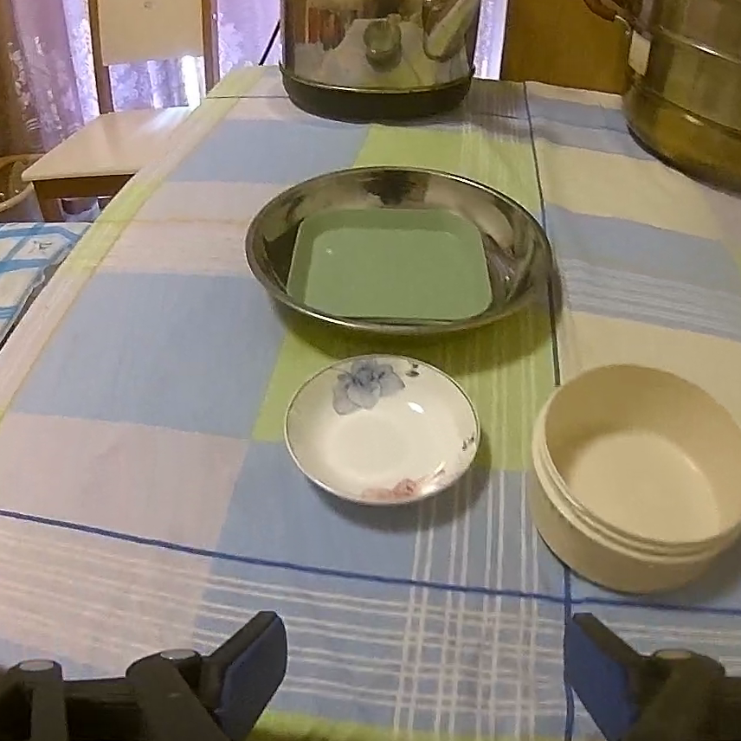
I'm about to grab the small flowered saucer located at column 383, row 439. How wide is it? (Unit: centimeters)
10.4 cm
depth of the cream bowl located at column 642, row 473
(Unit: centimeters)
34.8 cm
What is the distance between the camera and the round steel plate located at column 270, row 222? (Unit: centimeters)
43.6 cm
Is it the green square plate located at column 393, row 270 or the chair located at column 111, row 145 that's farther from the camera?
the chair
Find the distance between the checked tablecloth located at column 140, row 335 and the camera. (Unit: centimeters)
39.9 cm
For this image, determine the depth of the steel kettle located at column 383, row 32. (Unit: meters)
0.540 m
